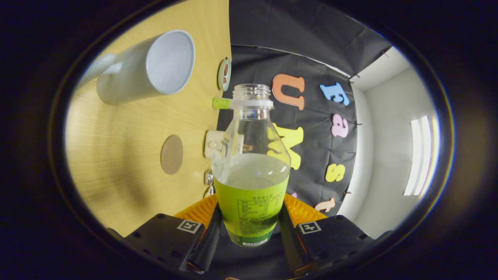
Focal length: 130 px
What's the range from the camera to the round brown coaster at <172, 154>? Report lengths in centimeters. approx. 29.0cm
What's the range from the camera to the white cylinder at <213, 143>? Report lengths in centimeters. approx. 48.7cm
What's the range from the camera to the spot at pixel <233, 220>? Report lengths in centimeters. approx. 9.0cm
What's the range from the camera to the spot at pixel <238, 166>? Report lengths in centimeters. approx. 8.3cm
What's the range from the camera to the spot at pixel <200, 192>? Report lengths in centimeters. approx. 52.6cm
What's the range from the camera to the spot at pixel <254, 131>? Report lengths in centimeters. approx. 8.9cm
